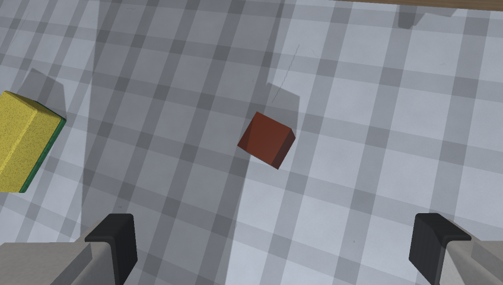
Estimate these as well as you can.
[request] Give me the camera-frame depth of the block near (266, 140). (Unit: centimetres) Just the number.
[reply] 22.4
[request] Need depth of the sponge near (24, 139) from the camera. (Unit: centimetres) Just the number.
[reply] 29.7
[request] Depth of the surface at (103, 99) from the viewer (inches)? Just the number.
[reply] 12.7
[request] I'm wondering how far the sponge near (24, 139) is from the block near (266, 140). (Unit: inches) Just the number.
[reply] 10.5
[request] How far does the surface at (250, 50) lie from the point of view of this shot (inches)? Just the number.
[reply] 11.2
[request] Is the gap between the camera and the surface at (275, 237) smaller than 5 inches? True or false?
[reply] False.
